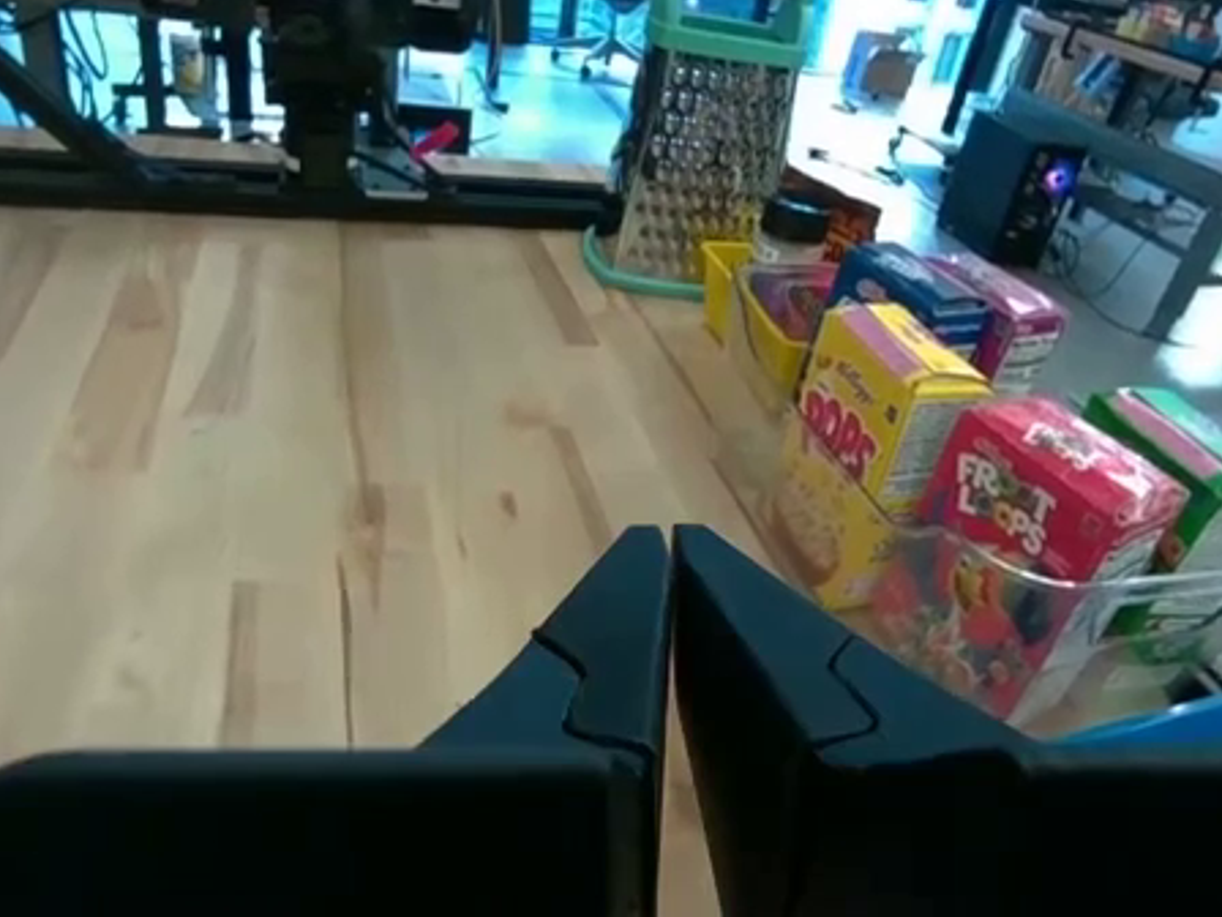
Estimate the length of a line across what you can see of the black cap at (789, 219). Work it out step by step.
Real size ≈ 4.4 cm
Opposite edges: (762, 213), (828, 229)
Size in the image = sqrt((828 - 762)^2 + (229 - 213)^2) = 68 px
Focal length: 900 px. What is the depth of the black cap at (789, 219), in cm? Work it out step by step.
Depth = focal length * real size / size in the image = 900 * 4.4 / 68 = 58.2 cm
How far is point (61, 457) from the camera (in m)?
0.428
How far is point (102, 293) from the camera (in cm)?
56.5
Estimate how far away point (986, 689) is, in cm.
36.0
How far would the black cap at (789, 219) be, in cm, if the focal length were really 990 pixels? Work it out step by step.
Depth = focal length * real size / size in the image = 990 * 4.4 / 68 = 64.1 cm
